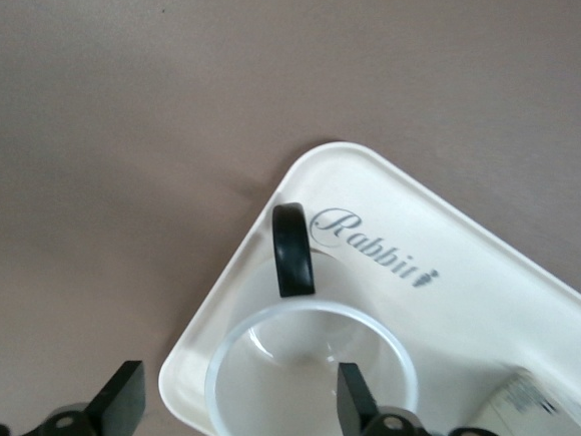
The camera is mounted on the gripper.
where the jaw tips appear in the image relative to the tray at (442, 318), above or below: Below.
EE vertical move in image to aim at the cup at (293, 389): Down.
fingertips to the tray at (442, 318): 12.7 cm to the right, 0.4 cm up, 9.1 cm forward.
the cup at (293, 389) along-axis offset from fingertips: 7.4 cm.
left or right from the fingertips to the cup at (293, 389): Right.
